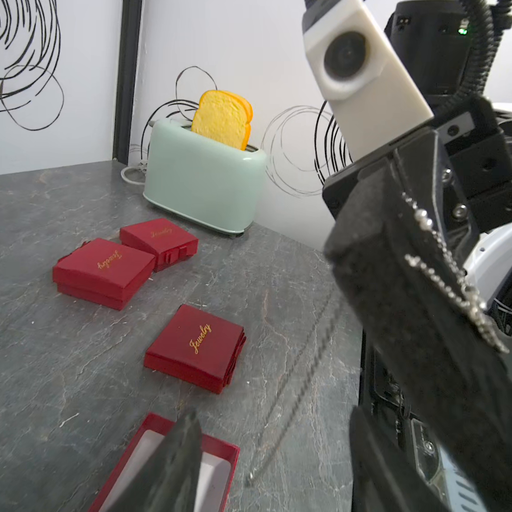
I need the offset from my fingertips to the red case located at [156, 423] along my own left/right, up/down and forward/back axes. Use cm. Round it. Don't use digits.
left ten centimetres / down fifteen centimetres / forward ten centimetres
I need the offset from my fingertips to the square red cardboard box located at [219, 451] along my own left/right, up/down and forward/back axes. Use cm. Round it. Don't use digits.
left five centimetres / down seventeen centimetres / forward nine centimetres
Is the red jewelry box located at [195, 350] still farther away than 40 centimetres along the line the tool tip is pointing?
no
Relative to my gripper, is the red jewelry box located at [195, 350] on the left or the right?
left
